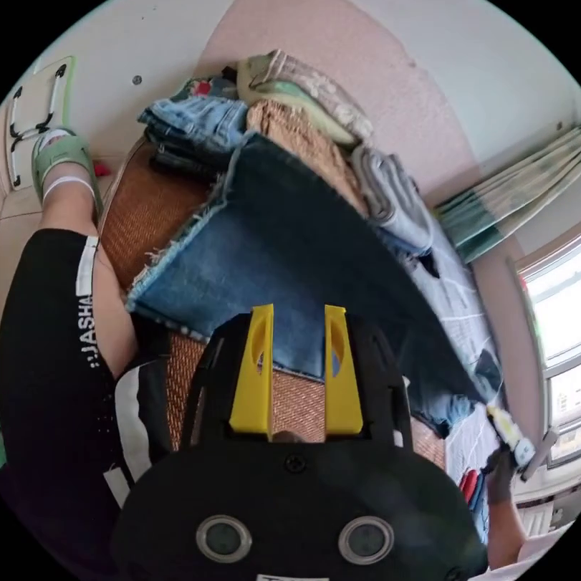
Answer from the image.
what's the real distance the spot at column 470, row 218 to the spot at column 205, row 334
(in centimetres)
It's about 243.1 centimetres.
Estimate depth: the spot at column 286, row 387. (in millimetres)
About 269 millimetres from the camera.
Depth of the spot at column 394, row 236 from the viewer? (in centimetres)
That's 52.7 centimetres.
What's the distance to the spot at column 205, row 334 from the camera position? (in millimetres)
230 millimetres, roughly.
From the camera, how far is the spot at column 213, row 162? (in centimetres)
Roughly 29.5 centimetres.
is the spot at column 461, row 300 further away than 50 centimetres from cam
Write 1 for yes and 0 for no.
1
